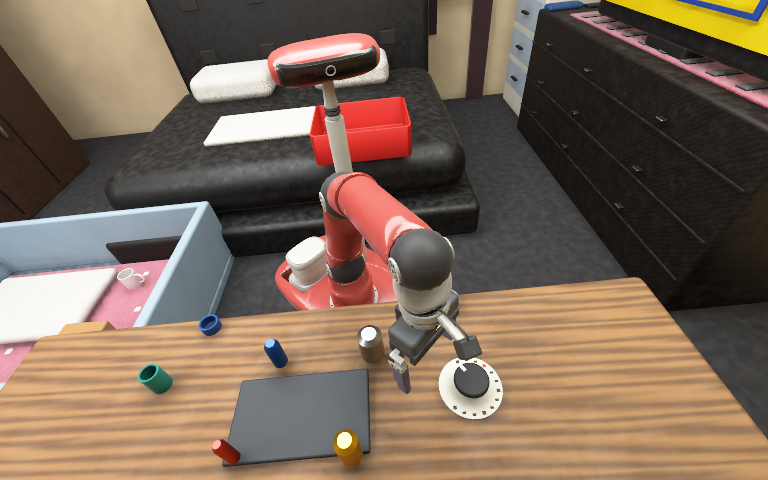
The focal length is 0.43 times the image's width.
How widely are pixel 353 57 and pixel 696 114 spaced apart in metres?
1.284

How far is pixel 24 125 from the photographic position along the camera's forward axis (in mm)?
2528

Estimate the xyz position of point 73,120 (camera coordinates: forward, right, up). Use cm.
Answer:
(336.0, -303.4, 116.8)

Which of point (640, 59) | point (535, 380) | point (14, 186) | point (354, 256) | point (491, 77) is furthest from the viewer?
point (491, 77)

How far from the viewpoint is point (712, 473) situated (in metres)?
0.495

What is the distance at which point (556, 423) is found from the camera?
0.559m

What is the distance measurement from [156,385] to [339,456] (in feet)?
1.254

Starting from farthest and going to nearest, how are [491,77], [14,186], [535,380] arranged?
[491,77] → [14,186] → [535,380]

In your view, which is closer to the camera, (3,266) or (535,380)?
(535,380)

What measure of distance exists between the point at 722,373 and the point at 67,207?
156.74 inches

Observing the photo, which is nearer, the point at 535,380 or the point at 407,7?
the point at 535,380

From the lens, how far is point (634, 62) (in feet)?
4.942

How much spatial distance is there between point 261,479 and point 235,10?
291.1 centimetres

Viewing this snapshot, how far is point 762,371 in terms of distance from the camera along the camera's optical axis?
1327mm

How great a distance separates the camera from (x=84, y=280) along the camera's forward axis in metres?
1.804

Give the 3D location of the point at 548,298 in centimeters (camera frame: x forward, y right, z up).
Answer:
(73.2, 35.0, -12.5)

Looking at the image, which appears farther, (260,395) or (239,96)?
(239,96)

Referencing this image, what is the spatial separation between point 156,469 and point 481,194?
2.104 m

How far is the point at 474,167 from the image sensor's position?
2512 mm

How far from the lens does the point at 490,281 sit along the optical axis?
1.751 metres

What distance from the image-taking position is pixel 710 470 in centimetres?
49.8

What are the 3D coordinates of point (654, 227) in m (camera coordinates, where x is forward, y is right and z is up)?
(1.488, 1.171, 0.054)

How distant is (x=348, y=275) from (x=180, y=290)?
906 mm
